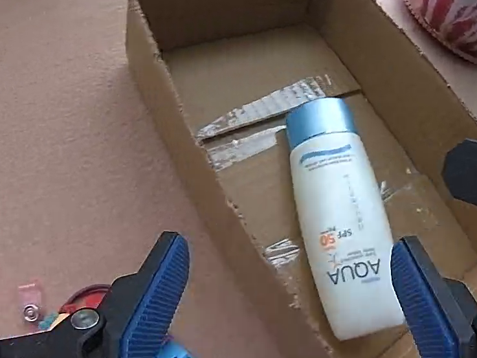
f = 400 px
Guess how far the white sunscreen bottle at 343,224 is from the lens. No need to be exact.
about 20 cm
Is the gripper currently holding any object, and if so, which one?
The gripper's fingers are apart and do not appear to be holding anything.
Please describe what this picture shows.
The picture shows a view from above, past a gripper's blue and black fingers, of an open cardboard box holding a white and blue sunscreen bottle on a pinkish-brown surface, with a few colourful items partly visible nearby.
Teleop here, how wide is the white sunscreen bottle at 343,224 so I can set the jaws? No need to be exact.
about 5 cm
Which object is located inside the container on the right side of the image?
A white bottle with a blue cap is lying inside the container.
